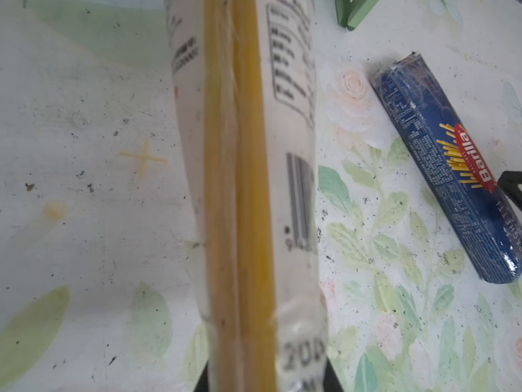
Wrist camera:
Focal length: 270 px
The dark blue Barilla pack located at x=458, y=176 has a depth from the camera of 29.9 cm.
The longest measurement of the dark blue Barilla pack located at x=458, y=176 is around 26.5 cm.
